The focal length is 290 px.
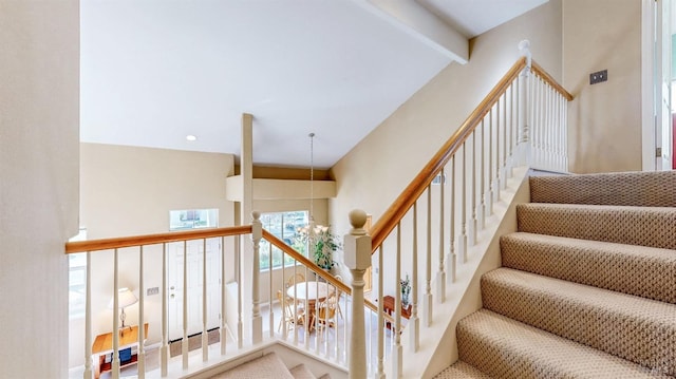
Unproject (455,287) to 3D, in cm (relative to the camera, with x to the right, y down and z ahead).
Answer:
(60, 50, 146)

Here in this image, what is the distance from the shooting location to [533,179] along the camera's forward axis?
1.99 m

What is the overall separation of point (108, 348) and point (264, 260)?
2.97m

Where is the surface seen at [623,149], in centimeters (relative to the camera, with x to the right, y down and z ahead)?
(262, -37, 262)

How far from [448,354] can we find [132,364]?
541 centimetres

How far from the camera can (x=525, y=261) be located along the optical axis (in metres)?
1.57

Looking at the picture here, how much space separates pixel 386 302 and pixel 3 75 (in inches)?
203

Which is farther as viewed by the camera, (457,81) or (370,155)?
(370,155)

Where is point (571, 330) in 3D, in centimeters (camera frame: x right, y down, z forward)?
(98, 59, 119)

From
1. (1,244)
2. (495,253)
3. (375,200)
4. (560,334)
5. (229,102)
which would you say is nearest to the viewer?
(1,244)

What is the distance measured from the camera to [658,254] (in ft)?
3.92

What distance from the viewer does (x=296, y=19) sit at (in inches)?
121

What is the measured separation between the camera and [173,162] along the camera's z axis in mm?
5309

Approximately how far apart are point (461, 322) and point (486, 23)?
3879mm

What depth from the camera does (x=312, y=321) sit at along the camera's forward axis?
5.16 metres

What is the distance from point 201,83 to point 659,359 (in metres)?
4.51

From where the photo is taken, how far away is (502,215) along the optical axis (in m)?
1.73

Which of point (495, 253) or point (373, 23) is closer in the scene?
point (495, 253)

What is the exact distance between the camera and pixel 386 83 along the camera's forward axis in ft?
15.0

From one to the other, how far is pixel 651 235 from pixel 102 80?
4996 mm

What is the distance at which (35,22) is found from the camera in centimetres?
86

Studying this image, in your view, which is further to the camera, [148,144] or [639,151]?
[148,144]

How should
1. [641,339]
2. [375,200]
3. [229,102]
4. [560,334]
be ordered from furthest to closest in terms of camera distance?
[375,200], [229,102], [560,334], [641,339]
